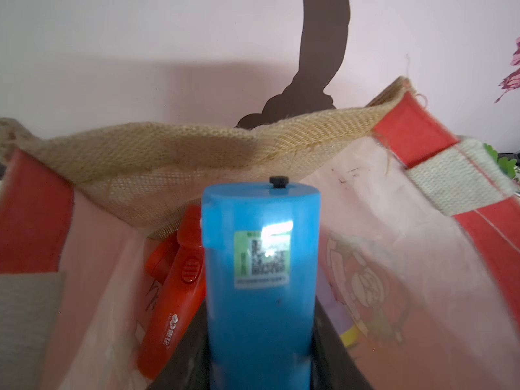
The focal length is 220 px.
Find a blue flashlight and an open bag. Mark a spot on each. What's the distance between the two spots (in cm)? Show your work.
Blue flashlight: pixel (258, 216), depth ≈ 6.1 cm
Open bag: pixel (177, 149), depth ≈ 8.7 cm
Offset in the image plane ≈ 3.9 cm
Depth offset = 8.7 - 6.1 = 2.6 cm
Distance = √(offset in the image plane² + depth offset²) = √(3.9² + 2.6²) = 4.7 cm
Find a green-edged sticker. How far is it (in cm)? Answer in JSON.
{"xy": [262, 260], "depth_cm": 6.3}
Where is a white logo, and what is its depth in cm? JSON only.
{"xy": [172, 327], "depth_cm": 16.6}
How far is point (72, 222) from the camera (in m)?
0.083
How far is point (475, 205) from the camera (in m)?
0.127
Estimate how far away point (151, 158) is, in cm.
8.8
